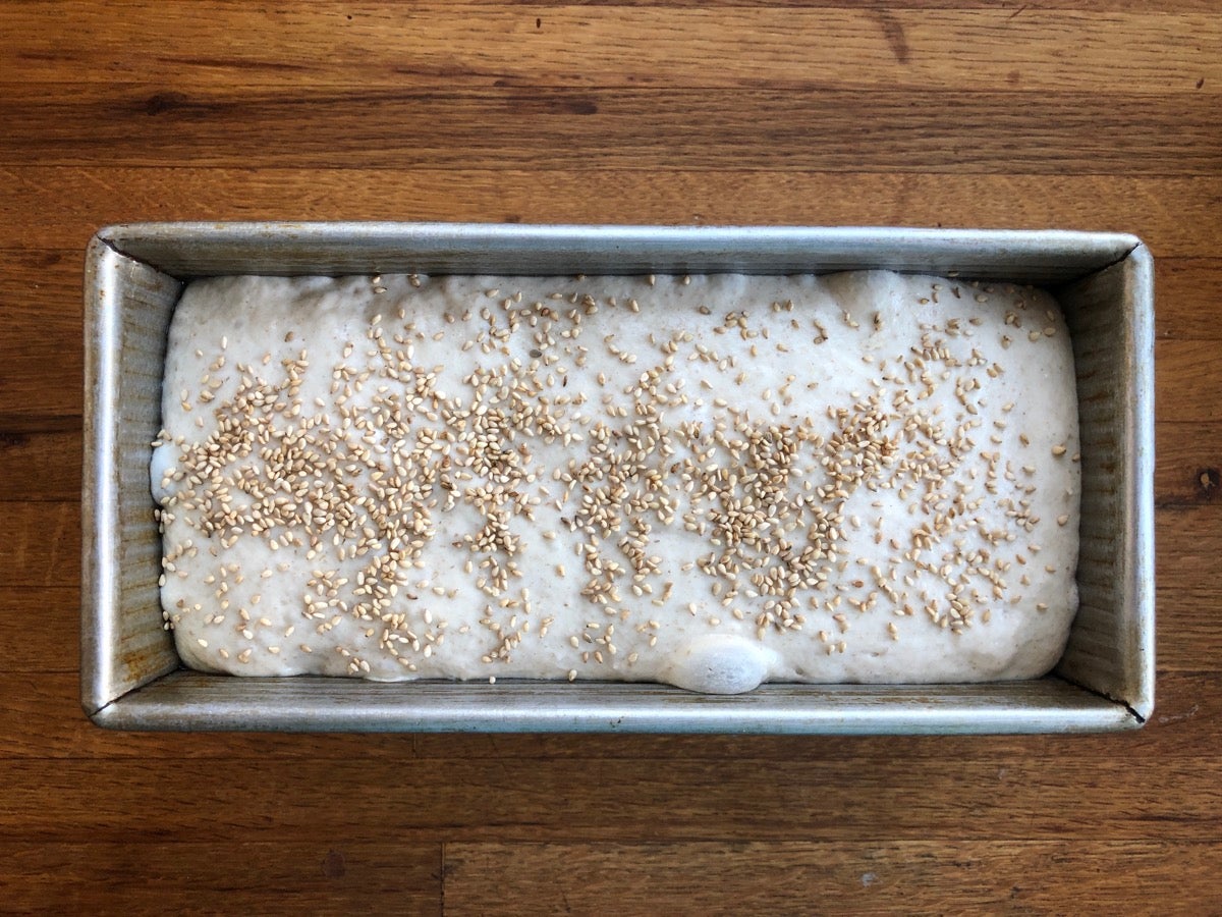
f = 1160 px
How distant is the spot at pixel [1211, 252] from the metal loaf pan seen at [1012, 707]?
They're about 14.1 centimetres apart.

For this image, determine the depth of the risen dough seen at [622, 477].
27.9 centimetres from the camera.

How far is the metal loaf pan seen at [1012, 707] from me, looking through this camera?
Its depth is about 26.3 centimetres.

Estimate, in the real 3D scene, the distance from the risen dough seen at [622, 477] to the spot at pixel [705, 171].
Estimated: 8.9 centimetres.

